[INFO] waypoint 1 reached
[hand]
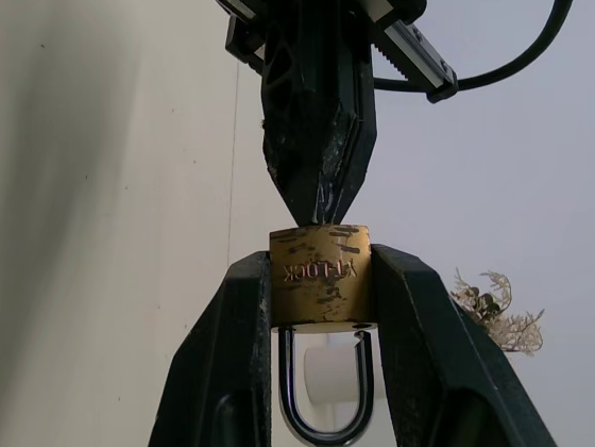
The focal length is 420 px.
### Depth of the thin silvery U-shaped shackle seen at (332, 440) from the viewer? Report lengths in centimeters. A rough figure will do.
About 9 cm.

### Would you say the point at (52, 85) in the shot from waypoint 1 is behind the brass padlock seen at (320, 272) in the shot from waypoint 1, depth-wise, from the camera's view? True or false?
True.

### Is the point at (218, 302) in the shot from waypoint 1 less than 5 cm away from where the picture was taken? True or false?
False.

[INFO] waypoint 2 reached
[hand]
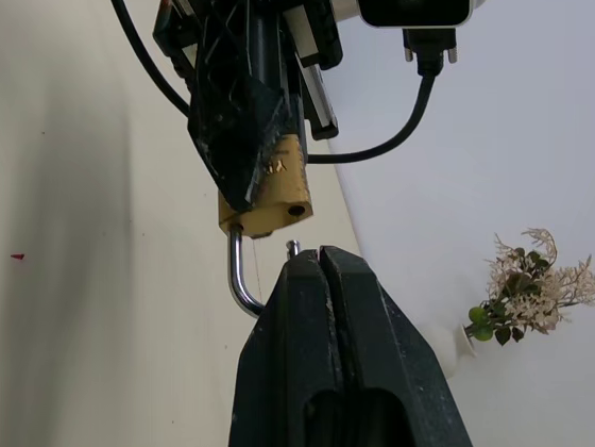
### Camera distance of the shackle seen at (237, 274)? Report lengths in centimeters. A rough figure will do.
About 11 cm.

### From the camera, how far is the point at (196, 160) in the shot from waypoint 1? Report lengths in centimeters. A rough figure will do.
About 35 cm.

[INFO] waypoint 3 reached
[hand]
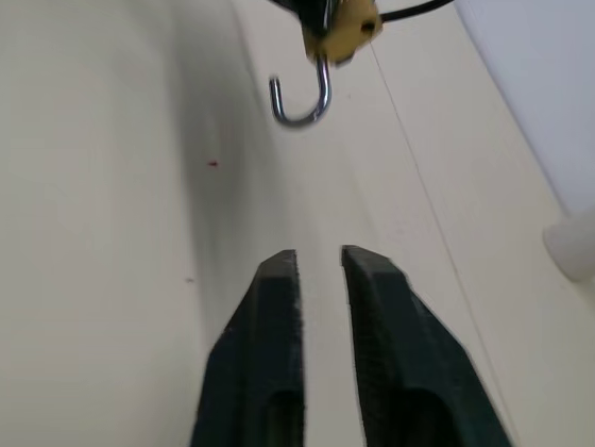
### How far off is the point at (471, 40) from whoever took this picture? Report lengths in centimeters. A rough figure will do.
About 73 cm.

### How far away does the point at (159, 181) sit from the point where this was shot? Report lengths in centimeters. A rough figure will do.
About 21 cm.

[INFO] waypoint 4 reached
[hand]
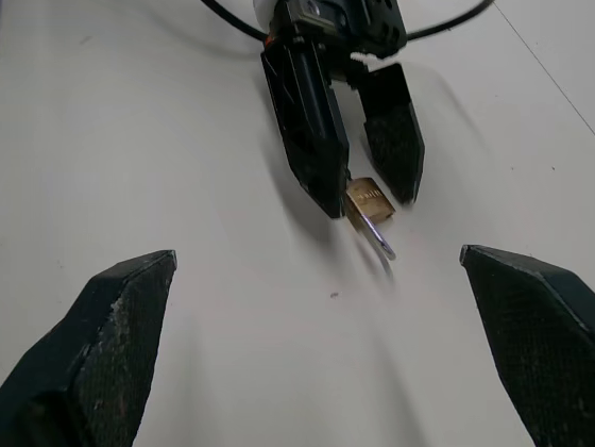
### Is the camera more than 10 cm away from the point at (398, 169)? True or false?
True.

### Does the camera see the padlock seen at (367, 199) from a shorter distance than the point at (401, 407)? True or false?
False.

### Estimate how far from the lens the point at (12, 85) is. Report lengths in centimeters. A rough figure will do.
About 21 cm.

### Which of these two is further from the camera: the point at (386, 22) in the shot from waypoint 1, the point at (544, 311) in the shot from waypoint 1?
The point at (544, 311) in the shot from waypoint 1.

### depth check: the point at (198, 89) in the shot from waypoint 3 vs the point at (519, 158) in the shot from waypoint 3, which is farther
The point at (519, 158) in the shot from waypoint 3.

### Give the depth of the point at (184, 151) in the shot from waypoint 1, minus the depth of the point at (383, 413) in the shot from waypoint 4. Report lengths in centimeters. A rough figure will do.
16 cm.

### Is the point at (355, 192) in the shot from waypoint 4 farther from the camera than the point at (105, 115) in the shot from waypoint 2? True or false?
False.

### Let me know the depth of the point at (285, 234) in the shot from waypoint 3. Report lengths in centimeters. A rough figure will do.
About 25 cm.

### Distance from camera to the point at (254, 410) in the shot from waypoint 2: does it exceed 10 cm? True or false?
False.

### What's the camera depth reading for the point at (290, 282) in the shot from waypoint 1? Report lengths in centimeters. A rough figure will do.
About 9 cm.

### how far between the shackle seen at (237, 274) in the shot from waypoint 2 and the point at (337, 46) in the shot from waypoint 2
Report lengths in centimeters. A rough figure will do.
About 9 cm.

